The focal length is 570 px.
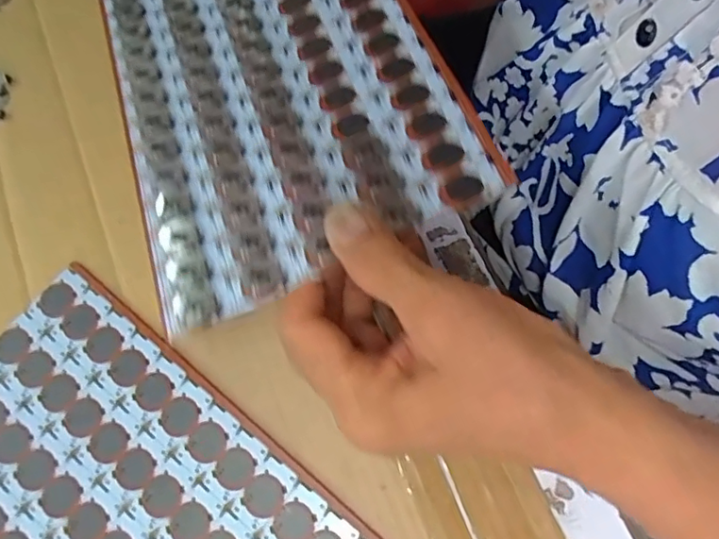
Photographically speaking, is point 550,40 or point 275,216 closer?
point 275,216

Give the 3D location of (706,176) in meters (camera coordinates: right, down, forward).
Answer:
(0.136, -0.037, 0.221)

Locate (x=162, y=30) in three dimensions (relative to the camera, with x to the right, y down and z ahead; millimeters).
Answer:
(-111, -134, 310)

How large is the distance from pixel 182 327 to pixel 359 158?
0.337 feet

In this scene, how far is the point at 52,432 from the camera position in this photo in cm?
27.3

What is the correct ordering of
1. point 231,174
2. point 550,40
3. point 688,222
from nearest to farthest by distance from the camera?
point 688,222 < point 231,174 < point 550,40

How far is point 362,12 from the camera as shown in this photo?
0.277m

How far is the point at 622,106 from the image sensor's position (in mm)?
256

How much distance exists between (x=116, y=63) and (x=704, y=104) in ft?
0.965

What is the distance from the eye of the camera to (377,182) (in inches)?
9.30

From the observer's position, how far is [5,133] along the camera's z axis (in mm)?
325

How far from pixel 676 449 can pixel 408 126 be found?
0.156 m

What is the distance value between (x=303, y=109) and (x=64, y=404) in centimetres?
18.2

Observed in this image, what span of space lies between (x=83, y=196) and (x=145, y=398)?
115 mm

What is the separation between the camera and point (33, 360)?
283 mm

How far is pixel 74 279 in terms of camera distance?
292 mm

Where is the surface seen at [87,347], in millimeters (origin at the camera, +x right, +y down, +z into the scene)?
(-136, 38, 284)

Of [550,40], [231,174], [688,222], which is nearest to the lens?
[688,222]

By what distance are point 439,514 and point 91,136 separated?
26.0cm

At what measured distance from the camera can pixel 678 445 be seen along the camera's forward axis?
7.35 inches

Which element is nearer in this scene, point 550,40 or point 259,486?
point 259,486

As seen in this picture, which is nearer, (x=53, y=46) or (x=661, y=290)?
(x=661, y=290)

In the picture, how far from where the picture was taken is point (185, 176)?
26.6cm
